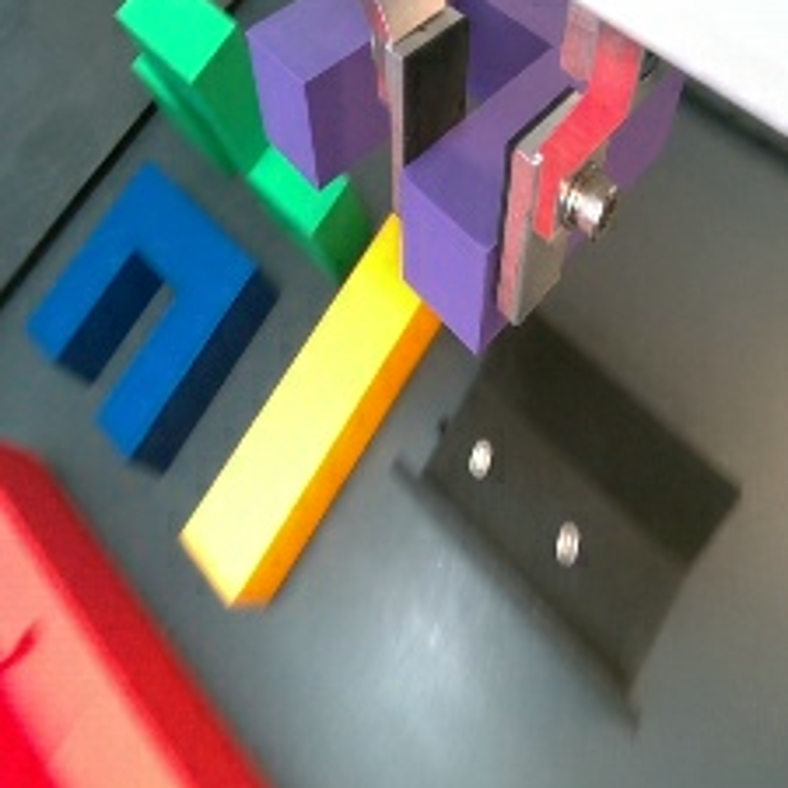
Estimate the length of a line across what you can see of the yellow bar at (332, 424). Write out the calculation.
Actual size ≈ 5.0 cm
Edge pixels: (278, 389), (366, 446)
Apparent size = sqrt((366 - 278)^2 + (446 - 389)^2) = 105 px
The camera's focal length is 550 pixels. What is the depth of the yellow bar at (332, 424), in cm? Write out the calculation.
Distance = focal length * actual size / apparent size = 550 * 5.0 / 105 = 26.2 cm
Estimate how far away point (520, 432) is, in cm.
27.6
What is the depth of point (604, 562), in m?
0.253
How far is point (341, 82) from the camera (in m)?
0.177
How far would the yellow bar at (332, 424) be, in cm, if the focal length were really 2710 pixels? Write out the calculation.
Distance = focal length * actual size / apparent size = 2710 * 5.0 / 105 = 129.0 cm
